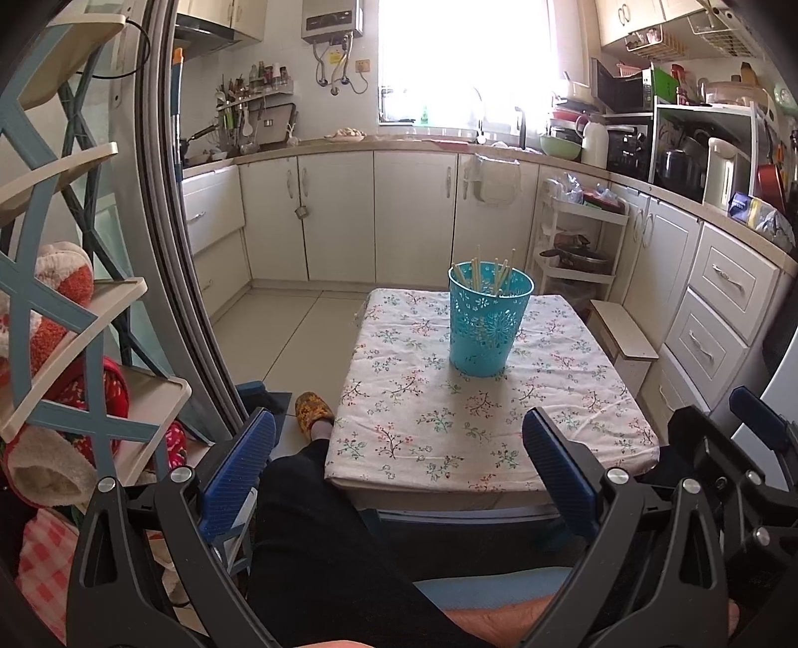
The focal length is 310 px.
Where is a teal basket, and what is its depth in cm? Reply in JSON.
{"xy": [483, 322], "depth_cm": 43.2}
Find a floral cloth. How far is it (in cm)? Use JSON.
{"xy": [417, 426], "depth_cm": 40.8}
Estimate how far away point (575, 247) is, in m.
1.141
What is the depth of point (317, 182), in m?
1.305
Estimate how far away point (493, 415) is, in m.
0.423
